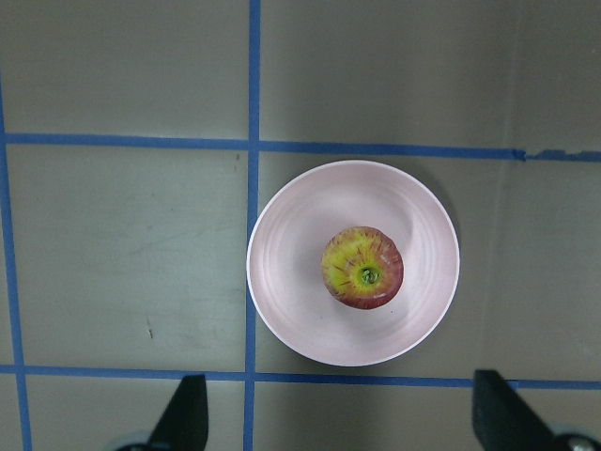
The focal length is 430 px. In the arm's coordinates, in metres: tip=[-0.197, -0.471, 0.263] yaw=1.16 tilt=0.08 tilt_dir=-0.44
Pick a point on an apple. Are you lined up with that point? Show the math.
Apple: at (362, 262)
Spot straight below the gripper: (316, 235)
Gap right in the picture ≈ 0.035 m
Gap up in the picture ≈ -0.009 m
Picture right, in the arm's axes = (cos(yaw), sin(yaw)) = (cos(1.16), sin(1.16)) = (0.399, 0.917)
Picture up, in the arm's axes = (-sin(yaw), cos(yaw)) = (-0.917, 0.399)
Move = gap right * picture right + gap up * picture up = 0.035 * (0.399, 0.917) + (-0.009) * (-0.917, 0.399) = (0.022, 0.029) m
Goal = tip + move = (-0.197, -0.471) + (0.022, 0.029) = (-0.175, -0.442) m
Length of the move = sqrt(0.022^2 + 0.029^2) = 0.036 m
Lined up (within 0.02 m)? 0.036 >= 0.02, so no
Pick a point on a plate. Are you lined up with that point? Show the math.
Plate: at (336, 196)
Spot straight below the gripper: (316, 235)
Gap right in the picture ≈ 0.019 m
Gap up in the picture ≈ 0.039 m
Picture right, in the arm's axes = (cos(yaw), sin(yaw)) = (cos(1.16), sin(1.16)) = (0.399, 0.917)
Picture up, in the arm's axes = (-sin(yaw), cos(yaw)) = (-0.917, 0.399)
Move = gap right * picture right + gap up * picture up = 0.019 * (0.399, 0.917) + 0.039 * (-0.917, 0.399) = (-0.028, 0.033) m
Goal = tip + move = (-0.197, -0.471) + (-0.028, 0.033) = (-0.225, -0.438) m
Length of the move = sqrt((-0.028)^2 + 0.033^2) = 0.043 m
Lined up (within 0.02 m)? 0.043 >= 0.02, so no
